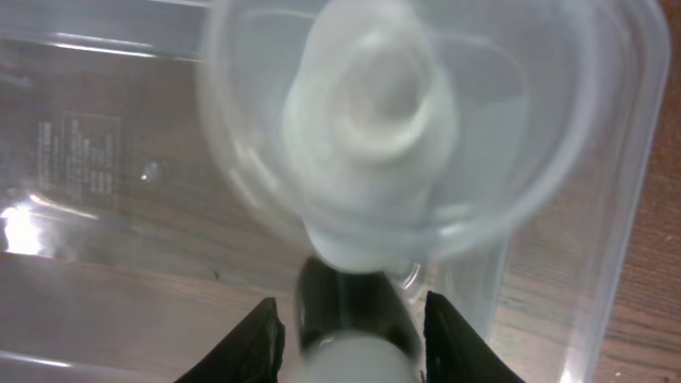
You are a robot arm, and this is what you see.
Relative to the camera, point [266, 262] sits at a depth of 18 cm.
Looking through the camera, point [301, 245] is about 18 cm away.
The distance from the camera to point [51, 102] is 18 cm.
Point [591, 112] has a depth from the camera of 16 cm.
